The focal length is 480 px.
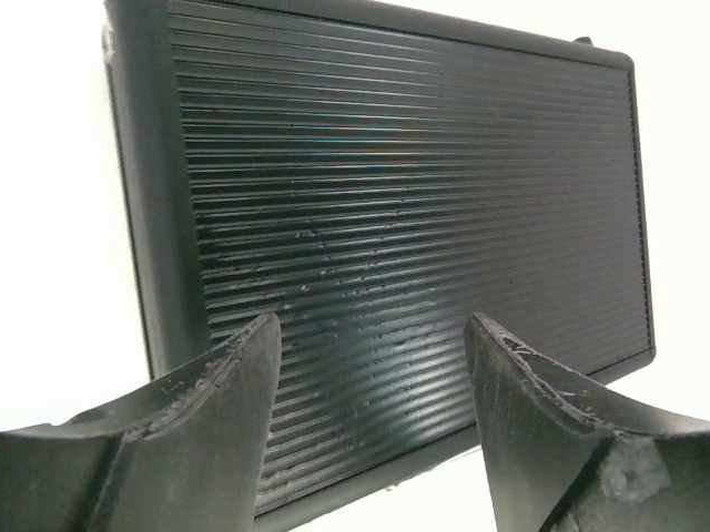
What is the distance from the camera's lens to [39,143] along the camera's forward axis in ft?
0.623

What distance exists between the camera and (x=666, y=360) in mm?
431

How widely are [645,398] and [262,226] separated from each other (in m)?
0.398

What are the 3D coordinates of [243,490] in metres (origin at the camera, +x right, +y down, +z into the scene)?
(-0.025, 0.050, 0.107)

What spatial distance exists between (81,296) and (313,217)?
10.0cm

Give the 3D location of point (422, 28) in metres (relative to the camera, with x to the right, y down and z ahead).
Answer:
(0.030, -0.106, 0.211)

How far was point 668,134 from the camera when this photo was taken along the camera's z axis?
0.433 meters

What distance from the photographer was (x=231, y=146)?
17.1 centimetres

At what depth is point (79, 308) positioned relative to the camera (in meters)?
0.197

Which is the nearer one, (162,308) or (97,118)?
(162,308)

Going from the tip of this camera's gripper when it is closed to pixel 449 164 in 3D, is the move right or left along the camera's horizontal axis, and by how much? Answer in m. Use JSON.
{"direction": "right", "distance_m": 0.039}

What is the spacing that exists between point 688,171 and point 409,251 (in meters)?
0.402

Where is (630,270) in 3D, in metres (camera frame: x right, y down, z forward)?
(0.175, 0.003, 0.293)

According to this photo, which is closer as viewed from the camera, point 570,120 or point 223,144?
point 223,144

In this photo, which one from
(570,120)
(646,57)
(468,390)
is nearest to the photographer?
(468,390)

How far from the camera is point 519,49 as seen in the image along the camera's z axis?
0.795ft

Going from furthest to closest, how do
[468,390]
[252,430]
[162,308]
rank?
[468,390]
[162,308]
[252,430]

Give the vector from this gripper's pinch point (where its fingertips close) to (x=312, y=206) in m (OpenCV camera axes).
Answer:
(-0.022, -0.041, 0.038)

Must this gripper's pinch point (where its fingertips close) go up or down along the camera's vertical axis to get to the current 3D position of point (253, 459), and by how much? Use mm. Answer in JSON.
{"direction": "down", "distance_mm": 28}

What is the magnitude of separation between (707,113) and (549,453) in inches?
21.80

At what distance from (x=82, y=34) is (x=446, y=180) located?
163 millimetres

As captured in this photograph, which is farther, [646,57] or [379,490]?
[646,57]

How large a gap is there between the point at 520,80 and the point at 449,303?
0.404 feet

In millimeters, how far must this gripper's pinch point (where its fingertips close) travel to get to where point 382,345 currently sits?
54

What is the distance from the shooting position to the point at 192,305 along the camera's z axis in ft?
0.530

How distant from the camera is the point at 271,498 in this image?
6.82 inches

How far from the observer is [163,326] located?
0.159 metres
